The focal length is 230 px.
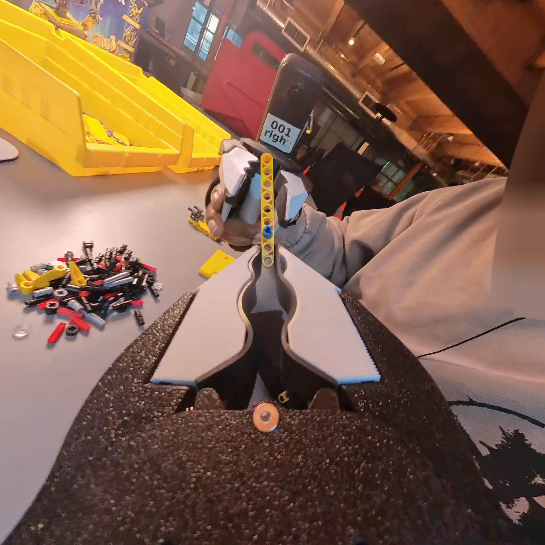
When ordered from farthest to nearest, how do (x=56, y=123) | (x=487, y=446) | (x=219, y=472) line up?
(x=56, y=123)
(x=487, y=446)
(x=219, y=472)

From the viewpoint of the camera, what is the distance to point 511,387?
0.196m

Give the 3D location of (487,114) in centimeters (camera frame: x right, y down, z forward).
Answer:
(315.3, -231.3, 334.9)

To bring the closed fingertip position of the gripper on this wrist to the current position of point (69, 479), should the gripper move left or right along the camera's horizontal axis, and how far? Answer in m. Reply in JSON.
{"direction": "left", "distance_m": 0.041}

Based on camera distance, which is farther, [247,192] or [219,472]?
[247,192]

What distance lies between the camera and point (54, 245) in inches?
8.59

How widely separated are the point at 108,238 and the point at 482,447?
41.9cm

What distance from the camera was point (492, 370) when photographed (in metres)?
0.212

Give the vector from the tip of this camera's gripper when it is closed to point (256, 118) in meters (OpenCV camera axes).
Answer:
(-0.067, -0.627, 0.802)

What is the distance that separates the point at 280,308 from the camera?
0.348 m

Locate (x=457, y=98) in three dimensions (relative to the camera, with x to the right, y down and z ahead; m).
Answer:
(2.713, -2.551, 3.344)

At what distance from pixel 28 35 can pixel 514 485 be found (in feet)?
2.741

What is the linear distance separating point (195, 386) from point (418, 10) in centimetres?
459.9

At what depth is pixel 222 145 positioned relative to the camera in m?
0.206

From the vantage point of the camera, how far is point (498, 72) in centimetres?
293.4

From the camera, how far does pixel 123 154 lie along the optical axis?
323 mm

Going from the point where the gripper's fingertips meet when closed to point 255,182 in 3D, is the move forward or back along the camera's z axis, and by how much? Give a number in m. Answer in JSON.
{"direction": "forward", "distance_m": 0.078}

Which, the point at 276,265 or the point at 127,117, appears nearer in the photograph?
the point at 276,265

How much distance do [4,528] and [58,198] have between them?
284 mm

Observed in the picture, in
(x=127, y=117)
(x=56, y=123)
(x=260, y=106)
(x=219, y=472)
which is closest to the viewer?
(x=219, y=472)

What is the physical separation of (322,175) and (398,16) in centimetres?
331.3

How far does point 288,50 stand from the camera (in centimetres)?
480.3

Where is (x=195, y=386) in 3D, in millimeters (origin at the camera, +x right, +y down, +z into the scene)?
(-21, 31, 63)

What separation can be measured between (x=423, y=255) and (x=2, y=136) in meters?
0.568

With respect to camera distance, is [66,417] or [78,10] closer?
[66,417]

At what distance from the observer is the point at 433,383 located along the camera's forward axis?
64 mm

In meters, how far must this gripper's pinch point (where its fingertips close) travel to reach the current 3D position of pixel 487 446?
0.249
